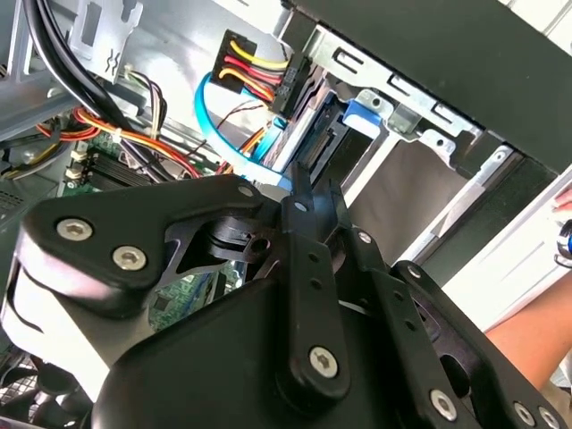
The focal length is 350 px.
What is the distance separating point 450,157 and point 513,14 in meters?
0.06

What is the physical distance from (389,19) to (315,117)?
0.06 metres

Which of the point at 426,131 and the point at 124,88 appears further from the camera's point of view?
the point at 124,88

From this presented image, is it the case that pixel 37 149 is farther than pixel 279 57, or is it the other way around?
pixel 37 149

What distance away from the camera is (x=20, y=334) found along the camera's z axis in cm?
8.1

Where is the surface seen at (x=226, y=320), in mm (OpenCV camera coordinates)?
(-12, 22, 73)

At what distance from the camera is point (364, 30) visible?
0.12 metres

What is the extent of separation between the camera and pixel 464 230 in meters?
0.17

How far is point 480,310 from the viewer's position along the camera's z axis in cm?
42.7

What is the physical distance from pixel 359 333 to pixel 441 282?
0.373 ft

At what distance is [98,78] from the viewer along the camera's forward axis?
266 millimetres

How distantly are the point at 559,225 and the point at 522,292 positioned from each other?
0.10 metres

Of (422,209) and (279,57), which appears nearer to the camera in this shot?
(422,209)

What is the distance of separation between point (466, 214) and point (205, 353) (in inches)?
5.63

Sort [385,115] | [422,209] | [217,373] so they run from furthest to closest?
[422,209], [385,115], [217,373]

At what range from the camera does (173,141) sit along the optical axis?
0.33m

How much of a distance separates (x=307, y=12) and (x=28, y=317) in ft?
0.40

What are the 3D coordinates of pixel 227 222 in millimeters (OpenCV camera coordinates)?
(-17, 3, 107)

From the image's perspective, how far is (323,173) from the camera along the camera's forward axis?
0.580 feet

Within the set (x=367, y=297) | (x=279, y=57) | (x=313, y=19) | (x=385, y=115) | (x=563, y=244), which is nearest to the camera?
(x=367, y=297)

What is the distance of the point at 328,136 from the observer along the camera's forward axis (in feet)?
0.55

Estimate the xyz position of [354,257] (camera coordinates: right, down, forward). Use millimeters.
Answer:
(22, 14, 112)

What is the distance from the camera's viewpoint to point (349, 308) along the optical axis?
0.304 feet
